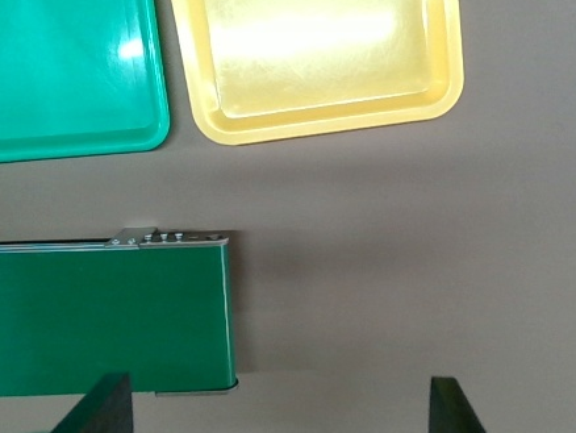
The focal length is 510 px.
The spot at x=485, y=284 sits 556 millimetres from the camera.
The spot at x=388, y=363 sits 581 millimetres from the camera.
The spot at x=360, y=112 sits 503 millimetres from the camera.
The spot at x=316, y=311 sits 568 millimetres from the camera.
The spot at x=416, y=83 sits 508 millimetres from the camera.
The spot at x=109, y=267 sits 493 millimetres from the camera.
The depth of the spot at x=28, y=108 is 525 millimetres.
